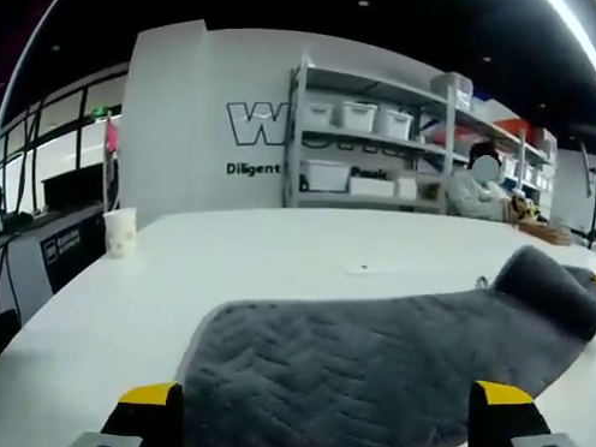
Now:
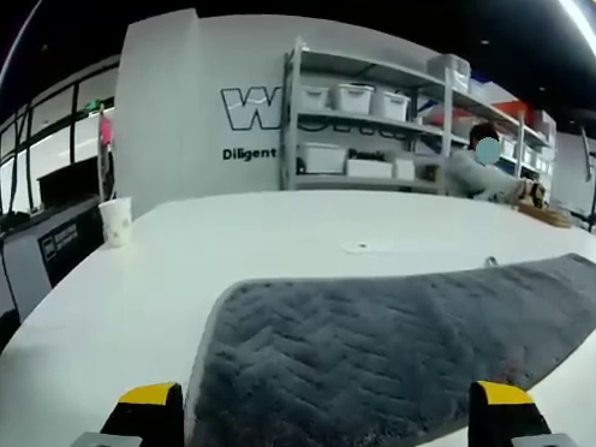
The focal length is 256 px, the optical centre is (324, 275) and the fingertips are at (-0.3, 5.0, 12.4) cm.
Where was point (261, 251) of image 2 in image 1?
[260, 270]
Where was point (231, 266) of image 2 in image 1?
[230, 283]
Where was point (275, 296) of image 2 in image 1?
[258, 318]
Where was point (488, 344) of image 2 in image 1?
[473, 367]
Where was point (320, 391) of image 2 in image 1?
[297, 413]
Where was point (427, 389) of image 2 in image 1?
[406, 415]
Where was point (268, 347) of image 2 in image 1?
[249, 370]
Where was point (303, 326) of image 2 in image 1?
[284, 348]
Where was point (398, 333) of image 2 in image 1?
[379, 357]
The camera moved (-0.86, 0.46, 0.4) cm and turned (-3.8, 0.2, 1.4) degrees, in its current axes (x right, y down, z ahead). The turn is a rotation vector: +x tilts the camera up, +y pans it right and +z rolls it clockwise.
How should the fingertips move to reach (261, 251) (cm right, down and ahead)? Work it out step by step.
Same point in image 1: (260, 270)
Lens distortion: small
Corrected for the turn = (260, 270) rotated by (3.8, -0.2, -1.4) degrees = (259, 255)
Parallax in y = 255 - 251 = 4 px, too small to triangulate
Depth by eye ≈ 34.2 cm
Right of the camera ≈ -8.7 cm
Down from the camera ≈ -3.3 cm
From the fingertips = (right, down, depth) - fingertips = (-8.7, -3.3, 34.2) - (-0.3, 5.0, 12.4) = (-8.4, -8.3, 21.8) cm
Between the fingers? no
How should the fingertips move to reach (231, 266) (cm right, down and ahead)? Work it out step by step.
Same point in image 1: (230, 283)
Lens distortion: small
Corrected for the turn = (230, 283) rotated by (3.8, -0.2, -1.4) degrees = (229, 268)
Parallax in x = 229 - 231 = -2 px, too small to triangulate
Depth by eye ≈ 29.8 cm
Right of the camera ≈ -11.4 cm
Down from the camera ≈ -1.2 cm
From the fingertips = (right, down, depth) - fingertips = (-11.4, -1.2, 29.8) - (-0.3, 5.0, 12.4) = (-11.1, -6.2, 17.4) cm
Between the fingers? no
